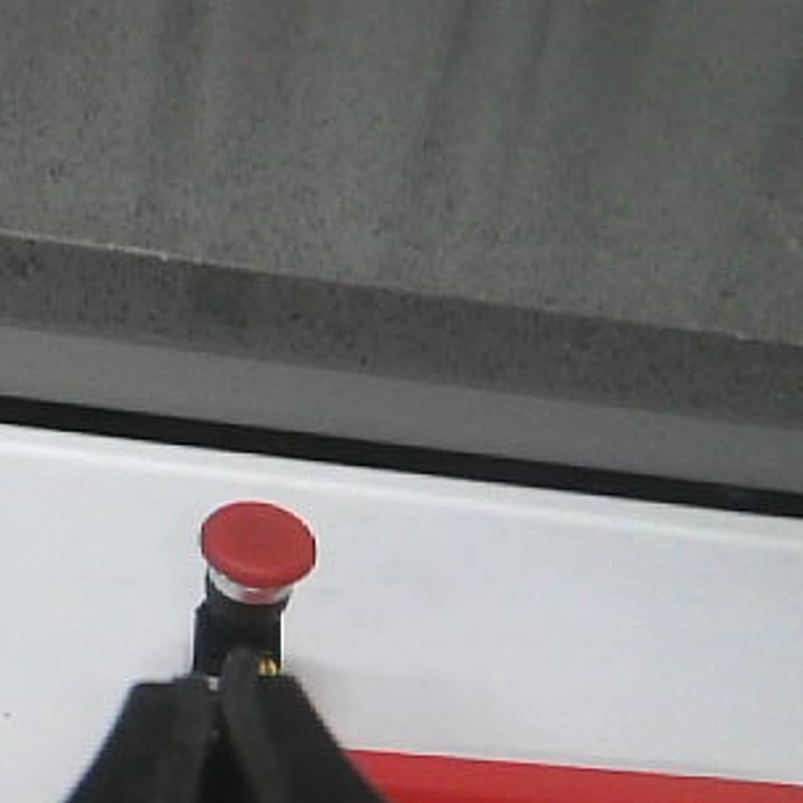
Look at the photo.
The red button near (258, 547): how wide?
3.7 centimetres
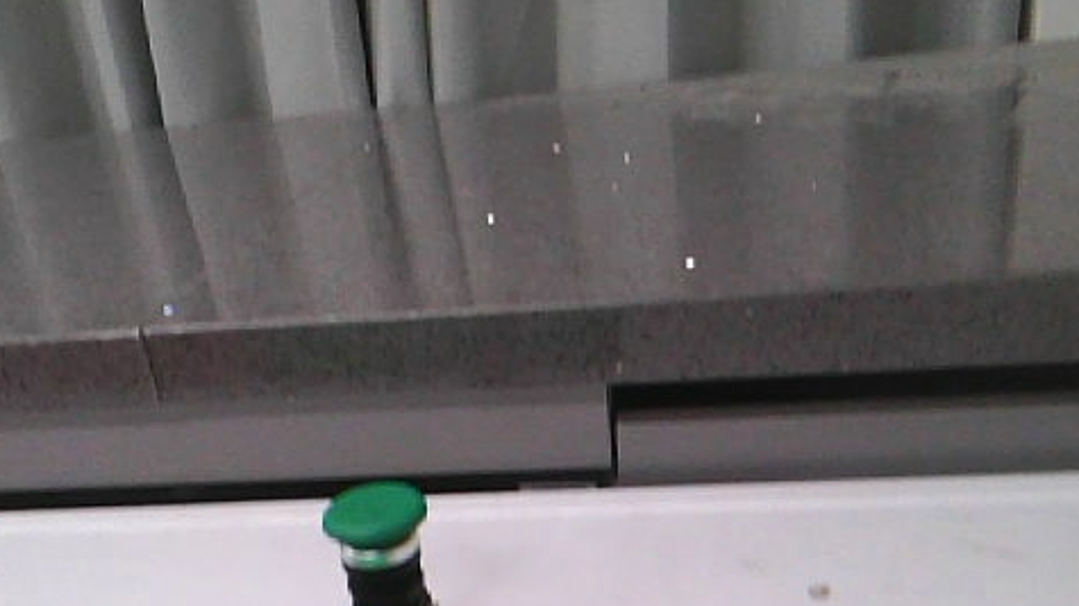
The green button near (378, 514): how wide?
3.6 centimetres
